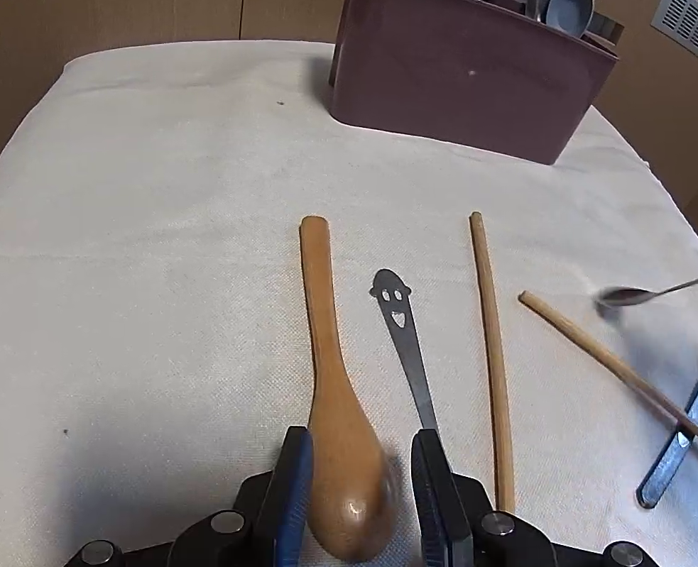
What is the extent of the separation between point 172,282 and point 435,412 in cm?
11.6

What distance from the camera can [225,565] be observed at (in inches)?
2.54

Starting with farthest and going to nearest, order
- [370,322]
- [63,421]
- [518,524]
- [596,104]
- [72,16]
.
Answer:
1. [596,104]
2. [72,16]
3. [370,322]
4. [63,421]
5. [518,524]

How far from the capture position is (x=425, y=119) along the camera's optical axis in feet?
0.898

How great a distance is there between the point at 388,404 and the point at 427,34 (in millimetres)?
207

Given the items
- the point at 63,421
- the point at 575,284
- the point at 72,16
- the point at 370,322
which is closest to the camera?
the point at 63,421

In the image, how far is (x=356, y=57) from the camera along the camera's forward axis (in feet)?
0.784

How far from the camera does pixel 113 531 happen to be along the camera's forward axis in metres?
0.104

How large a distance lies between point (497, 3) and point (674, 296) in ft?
0.806

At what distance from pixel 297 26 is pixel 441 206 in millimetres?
270

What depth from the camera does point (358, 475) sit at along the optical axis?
12.0cm

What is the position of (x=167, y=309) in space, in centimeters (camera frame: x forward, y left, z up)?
(16.1, 7.1, -0.9)

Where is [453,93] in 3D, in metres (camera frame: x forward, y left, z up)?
(0.257, -0.066, 0.124)

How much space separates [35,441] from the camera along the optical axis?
4.56 inches

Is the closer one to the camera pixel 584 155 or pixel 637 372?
pixel 637 372

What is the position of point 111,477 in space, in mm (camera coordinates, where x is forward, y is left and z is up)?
(116, 77, -60)

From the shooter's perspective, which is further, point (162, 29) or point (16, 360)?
point (162, 29)

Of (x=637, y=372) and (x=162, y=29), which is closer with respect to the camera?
(x=637, y=372)

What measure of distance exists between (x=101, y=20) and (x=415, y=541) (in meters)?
0.464

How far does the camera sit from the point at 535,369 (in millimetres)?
174

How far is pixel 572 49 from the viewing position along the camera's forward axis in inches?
8.87

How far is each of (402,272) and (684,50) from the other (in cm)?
60.9

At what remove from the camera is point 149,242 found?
18.2 centimetres
